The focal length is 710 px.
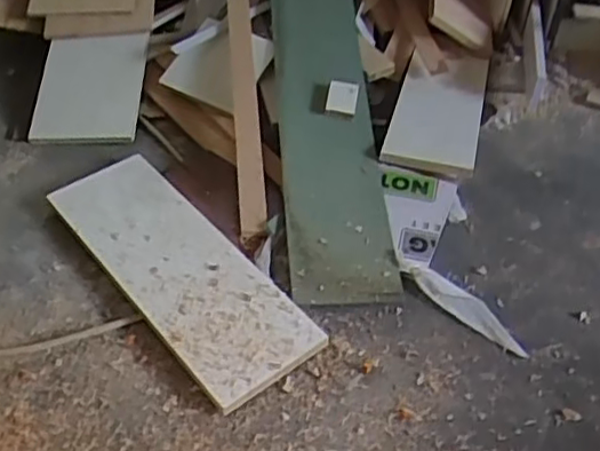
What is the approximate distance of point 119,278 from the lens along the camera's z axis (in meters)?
1.009

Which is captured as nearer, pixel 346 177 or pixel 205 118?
pixel 346 177

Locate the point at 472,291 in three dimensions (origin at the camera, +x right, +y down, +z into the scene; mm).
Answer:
(241, 92, 993)

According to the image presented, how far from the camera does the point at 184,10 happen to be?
4.609 feet

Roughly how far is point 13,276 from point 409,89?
68.3cm

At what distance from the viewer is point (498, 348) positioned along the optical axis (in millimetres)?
940

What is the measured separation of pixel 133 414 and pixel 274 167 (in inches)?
18.39

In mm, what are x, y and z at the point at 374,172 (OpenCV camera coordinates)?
(115, -82, 1099)

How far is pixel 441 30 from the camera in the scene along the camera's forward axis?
127.9 centimetres

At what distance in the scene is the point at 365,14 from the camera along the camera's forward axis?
130.5cm

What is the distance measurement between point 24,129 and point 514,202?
2.792ft

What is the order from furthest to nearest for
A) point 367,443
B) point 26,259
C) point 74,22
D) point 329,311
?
1. point 74,22
2. point 26,259
3. point 329,311
4. point 367,443

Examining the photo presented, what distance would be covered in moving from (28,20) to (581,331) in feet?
3.791

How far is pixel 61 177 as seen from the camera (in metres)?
1.246

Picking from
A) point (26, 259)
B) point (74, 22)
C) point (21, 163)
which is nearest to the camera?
point (26, 259)

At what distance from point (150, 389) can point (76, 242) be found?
296 mm

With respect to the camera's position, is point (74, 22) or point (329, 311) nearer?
point (329, 311)

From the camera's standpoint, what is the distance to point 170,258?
3.372 feet

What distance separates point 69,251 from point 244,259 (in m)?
0.271

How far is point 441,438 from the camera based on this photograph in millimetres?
847

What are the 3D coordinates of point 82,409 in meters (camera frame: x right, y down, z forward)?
(-0.270, 0.228, 0.889)

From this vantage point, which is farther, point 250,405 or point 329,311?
point 329,311

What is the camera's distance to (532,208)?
1107 mm
